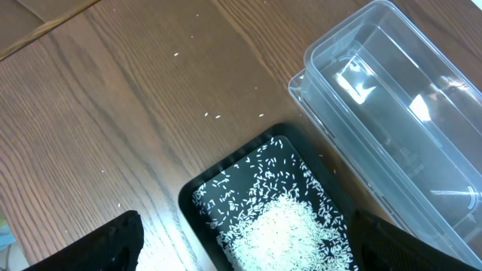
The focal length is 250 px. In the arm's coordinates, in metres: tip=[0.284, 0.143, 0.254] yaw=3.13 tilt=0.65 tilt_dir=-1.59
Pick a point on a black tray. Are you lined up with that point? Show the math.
Black tray: at (188, 203)
Spot straight below the gripper: (239, 194)
Gap right in the image ~ -0.073 m
Gap up in the image ~ -0.015 m
Image right, in the arm's axes = (cos(yaw), sin(yaw)) = (cos(3.13), sin(3.13)) = (-1.000, 0.012)
Image up, in the arm's axes = (-sin(yaw), cos(yaw)) = (-0.012, -1.000)
Move = gap right * image right + gap up * image up = -0.073 * (-1.000, 0.012) + (-0.015) * (-0.012, -1.000) = (0.073, 0.014) m
Target = tip + move = (0.284, 0.143) + (0.073, 0.014) = (0.357, 0.157) m
Distance to move = sqrt(0.073**2 + 0.014**2) = 0.074 m
Lined up (within 0.02 m)? 0.074 >= 0.02, so no
